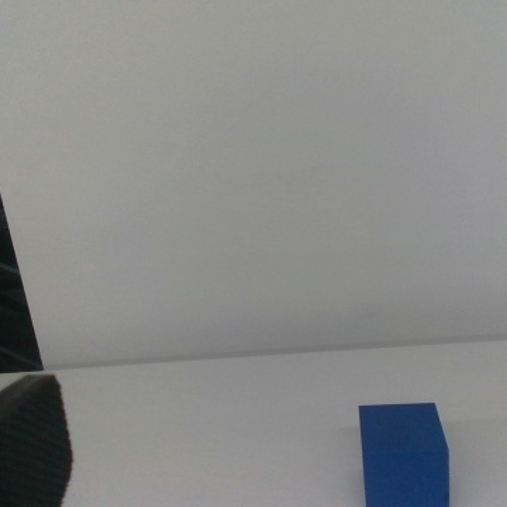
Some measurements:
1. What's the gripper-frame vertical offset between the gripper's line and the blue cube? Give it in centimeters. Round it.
down: 16 centimeters
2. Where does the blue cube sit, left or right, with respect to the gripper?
right
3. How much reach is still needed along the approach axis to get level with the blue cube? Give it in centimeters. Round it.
20 centimeters
